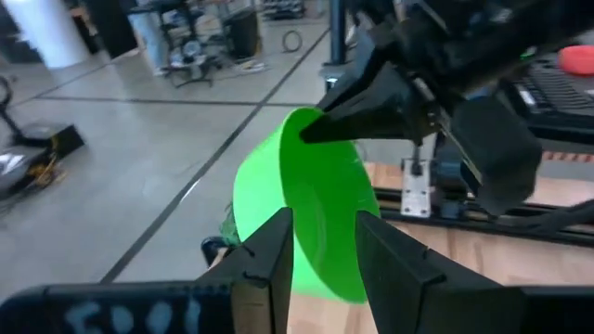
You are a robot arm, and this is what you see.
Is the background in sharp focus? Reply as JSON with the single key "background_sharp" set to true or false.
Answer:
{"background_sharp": false}
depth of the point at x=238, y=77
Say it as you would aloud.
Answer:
Three hundred eighty-six centimetres
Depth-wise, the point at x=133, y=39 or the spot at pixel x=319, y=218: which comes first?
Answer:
The spot at pixel x=319, y=218
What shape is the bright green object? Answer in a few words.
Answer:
Hollow and cup-like, with a rounded rim.
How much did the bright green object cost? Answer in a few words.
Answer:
Can't tell from the photo.
